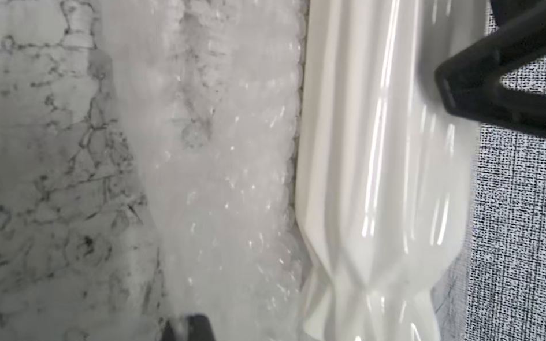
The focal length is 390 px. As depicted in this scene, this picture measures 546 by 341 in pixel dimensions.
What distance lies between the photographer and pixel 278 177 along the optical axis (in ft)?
0.498

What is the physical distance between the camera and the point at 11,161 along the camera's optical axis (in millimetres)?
76

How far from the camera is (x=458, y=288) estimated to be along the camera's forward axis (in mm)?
533

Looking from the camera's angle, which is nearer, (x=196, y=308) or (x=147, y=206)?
(x=147, y=206)

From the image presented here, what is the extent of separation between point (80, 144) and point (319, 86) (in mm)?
82

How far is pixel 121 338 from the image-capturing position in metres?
0.112

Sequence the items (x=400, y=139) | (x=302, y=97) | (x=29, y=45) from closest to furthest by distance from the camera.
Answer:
(x=29, y=45) → (x=400, y=139) → (x=302, y=97)

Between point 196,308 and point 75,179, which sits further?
point 196,308

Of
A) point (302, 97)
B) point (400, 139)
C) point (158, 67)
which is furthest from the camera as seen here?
point (302, 97)

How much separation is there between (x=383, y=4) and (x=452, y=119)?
3.9 cm

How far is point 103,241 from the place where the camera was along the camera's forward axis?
3.97 inches

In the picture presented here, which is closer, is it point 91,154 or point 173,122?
point 91,154

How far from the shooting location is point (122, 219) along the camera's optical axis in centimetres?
10.5

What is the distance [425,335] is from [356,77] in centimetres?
8.5

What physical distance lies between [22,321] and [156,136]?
56 millimetres

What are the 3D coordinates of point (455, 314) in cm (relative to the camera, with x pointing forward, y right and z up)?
(53.3, 20.4, -15.2)

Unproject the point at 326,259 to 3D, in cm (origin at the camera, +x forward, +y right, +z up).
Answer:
(14.9, 1.7, -2.8)

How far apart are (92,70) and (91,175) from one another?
0.026 metres

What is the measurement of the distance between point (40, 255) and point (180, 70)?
0.205ft

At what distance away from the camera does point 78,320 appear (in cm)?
9.8

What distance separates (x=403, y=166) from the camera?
13.2 centimetres

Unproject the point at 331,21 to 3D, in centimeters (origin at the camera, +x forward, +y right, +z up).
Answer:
(13.2, 1.9, 4.7)

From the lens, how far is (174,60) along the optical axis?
0.113 metres
